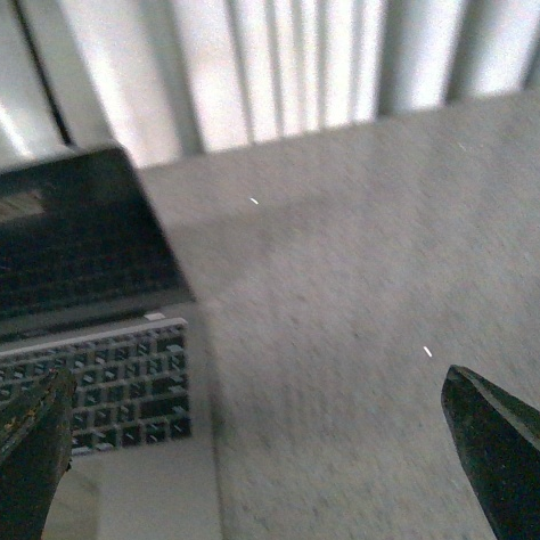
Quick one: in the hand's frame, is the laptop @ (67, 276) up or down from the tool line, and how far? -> 0.100 m down
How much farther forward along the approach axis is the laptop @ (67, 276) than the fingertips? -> Approximately 0.221 m
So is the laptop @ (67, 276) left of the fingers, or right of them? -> Left
